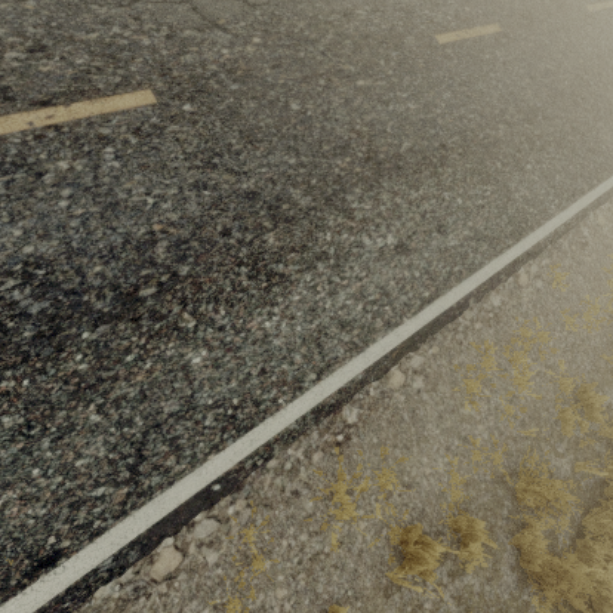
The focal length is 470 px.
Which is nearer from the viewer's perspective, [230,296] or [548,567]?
[230,296]

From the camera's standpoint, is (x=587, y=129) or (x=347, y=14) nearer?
(x=347, y=14)

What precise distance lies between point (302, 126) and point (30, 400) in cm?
418

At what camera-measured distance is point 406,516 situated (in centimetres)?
513

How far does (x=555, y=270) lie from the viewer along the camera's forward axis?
7.52 m

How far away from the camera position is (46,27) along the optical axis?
4.74 metres

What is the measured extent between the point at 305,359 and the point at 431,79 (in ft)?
16.8

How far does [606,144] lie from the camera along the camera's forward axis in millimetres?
9183

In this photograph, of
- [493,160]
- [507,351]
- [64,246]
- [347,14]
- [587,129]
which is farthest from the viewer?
[587,129]

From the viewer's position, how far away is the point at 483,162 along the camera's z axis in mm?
7226

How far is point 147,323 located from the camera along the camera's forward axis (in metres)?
4.33

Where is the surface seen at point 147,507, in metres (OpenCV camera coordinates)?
(-1.29, 1.62, 3.99)

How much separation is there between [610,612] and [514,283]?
13.6ft

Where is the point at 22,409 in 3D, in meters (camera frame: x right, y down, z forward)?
(-2.19, 0.78, 3.76)

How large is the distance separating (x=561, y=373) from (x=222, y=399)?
503 centimetres

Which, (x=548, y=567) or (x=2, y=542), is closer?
(x=2, y=542)

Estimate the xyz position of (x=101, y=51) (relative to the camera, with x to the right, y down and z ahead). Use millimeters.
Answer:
(-2188, -2738, 4918)

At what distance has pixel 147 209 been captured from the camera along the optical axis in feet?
15.1

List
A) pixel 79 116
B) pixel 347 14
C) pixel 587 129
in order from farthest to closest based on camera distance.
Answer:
pixel 587 129 > pixel 347 14 > pixel 79 116

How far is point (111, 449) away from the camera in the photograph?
13.0ft

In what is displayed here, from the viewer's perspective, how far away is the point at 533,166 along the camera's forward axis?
25.6 feet

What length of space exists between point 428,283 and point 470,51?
4800 mm

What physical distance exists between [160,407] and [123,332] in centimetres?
74
